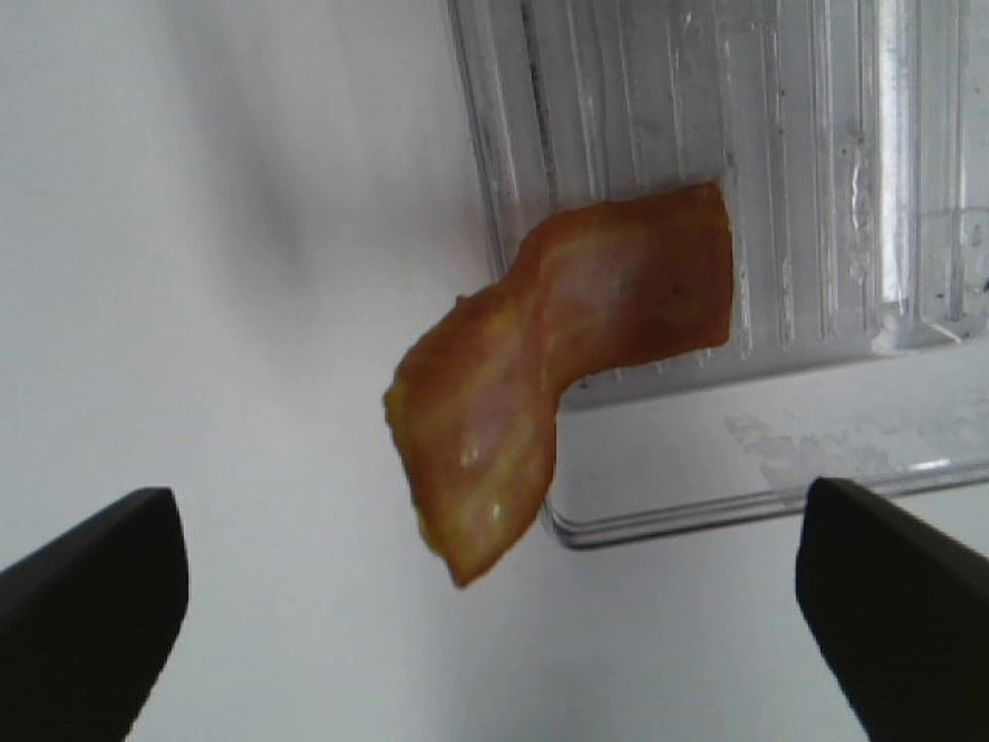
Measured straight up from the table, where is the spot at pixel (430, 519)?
About 8.6 cm.
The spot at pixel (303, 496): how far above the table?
About 0.0 cm.
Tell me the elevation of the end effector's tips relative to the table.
About 8.8 cm.
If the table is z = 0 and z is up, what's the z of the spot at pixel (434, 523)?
About 8.6 cm.
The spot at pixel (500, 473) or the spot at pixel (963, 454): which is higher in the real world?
The spot at pixel (500, 473).
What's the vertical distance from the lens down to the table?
About 19.3 cm.
